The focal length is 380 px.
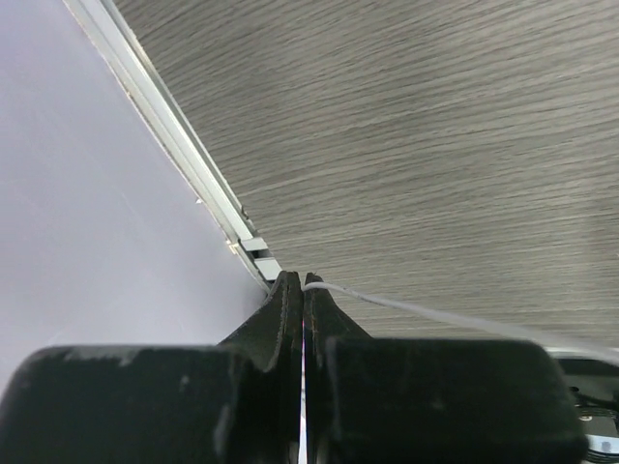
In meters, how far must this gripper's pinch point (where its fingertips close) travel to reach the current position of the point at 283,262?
0.082

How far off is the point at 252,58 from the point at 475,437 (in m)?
0.151

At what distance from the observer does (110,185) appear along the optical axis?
0.217 m

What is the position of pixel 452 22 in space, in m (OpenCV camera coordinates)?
(0.046, -0.068, 0.122)

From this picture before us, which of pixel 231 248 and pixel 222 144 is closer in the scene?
pixel 222 144

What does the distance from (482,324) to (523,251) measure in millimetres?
60

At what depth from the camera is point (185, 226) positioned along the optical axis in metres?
0.265

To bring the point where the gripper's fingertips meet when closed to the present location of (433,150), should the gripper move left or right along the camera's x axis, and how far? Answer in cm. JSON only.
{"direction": "right", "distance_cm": 5.3}

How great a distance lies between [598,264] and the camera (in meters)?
0.166

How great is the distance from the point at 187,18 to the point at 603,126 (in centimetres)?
15.6

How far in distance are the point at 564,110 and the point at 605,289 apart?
9.6 cm

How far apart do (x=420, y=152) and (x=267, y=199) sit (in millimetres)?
82

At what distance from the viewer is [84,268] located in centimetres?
20.0

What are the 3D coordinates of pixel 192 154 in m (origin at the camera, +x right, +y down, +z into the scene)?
(-0.068, -0.046, 0.220)

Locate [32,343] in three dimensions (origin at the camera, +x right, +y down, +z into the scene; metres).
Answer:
(-0.130, 0.051, 0.175)

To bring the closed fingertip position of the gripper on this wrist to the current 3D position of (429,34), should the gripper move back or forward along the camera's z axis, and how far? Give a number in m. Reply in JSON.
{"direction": "back", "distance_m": 0.023}

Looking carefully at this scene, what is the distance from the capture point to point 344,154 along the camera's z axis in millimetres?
167

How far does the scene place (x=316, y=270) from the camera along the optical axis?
22.6cm

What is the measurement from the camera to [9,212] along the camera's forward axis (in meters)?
0.172

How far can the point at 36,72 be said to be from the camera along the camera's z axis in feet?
0.612

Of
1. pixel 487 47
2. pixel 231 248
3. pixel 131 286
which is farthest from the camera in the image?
pixel 231 248

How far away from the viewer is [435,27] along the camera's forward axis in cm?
12.4

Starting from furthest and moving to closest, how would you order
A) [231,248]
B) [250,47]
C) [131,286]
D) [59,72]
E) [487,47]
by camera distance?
[231,248]
[131,286]
[59,72]
[250,47]
[487,47]

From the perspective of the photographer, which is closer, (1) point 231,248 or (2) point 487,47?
(2) point 487,47

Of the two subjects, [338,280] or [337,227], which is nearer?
[337,227]

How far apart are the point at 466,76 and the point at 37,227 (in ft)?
0.656

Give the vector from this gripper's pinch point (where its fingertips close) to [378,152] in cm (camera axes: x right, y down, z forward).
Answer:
(3.2, -5.3, 1.2)
